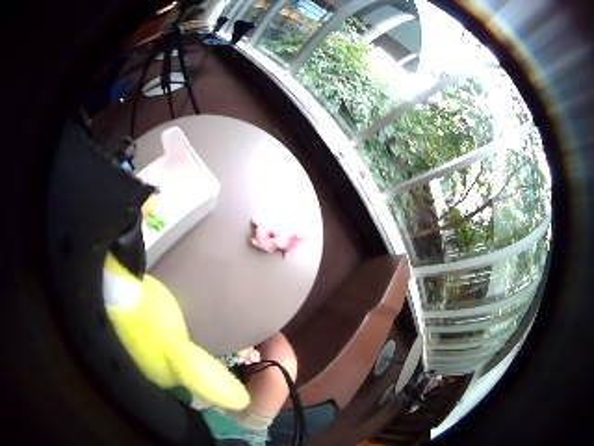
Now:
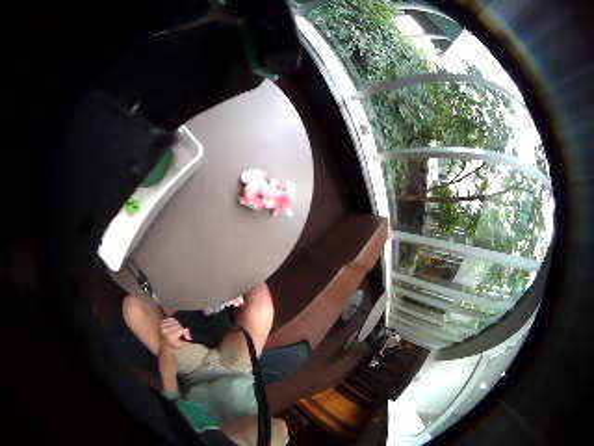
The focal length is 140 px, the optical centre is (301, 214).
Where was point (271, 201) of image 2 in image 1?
[283, 240]
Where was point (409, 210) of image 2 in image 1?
[426, 246]
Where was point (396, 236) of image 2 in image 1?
[418, 273]
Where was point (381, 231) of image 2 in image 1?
[401, 267]
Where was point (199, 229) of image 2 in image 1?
[209, 266]
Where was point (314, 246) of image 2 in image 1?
[333, 298]
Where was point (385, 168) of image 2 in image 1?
[391, 207]
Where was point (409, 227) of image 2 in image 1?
[429, 259]
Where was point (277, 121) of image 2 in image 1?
[283, 171]
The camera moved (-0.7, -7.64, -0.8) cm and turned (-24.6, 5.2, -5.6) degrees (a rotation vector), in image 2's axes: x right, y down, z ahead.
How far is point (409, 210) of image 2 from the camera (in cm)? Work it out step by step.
In image 1: (426, 246)
Lens distortion: too large to triangulate
Depth by eye ≈ 140.9 cm
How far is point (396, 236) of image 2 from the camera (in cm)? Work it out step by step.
In image 1: (418, 273)
Lens distortion: too large to triangulate
Depth by eye ≈ 162.7 cm
